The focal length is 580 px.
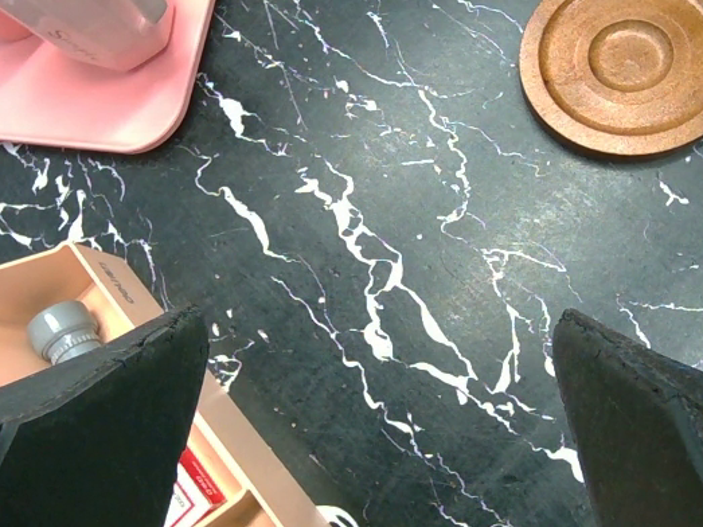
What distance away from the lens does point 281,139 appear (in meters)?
0.336

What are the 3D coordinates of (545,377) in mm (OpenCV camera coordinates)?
(91, 53, 270)

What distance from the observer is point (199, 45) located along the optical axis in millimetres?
354

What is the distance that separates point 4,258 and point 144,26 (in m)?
0.171

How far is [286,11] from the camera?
1.158 ft

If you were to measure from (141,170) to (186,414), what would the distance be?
10.13 inches

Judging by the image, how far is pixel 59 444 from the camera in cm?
8.5

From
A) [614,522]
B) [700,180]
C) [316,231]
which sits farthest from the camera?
[316,231]

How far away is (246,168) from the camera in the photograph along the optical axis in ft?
1.111

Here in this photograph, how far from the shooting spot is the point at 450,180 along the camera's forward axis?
0.989 ft

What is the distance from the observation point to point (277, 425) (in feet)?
0.995

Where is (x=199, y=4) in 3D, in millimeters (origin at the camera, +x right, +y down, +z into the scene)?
(-95, -163, 367)

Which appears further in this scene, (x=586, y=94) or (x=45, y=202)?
(x=45, y=202)

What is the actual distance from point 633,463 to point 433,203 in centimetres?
21.3

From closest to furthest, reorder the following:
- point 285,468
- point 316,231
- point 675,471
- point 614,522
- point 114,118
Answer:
point 675,471
point 614,522
point 285,468
point 316,231
point 114,118

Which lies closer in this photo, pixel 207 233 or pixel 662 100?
pixel 662 100

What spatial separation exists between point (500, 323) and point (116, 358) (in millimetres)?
209

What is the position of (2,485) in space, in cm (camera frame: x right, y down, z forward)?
(-4.2, 2.7, 7.2)

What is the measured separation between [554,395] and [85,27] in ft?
1.004

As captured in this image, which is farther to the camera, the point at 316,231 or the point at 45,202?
the point at 45,202

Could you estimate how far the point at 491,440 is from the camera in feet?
0.890

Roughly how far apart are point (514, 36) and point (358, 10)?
3.69 inches

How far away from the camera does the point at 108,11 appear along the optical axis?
1.002ft
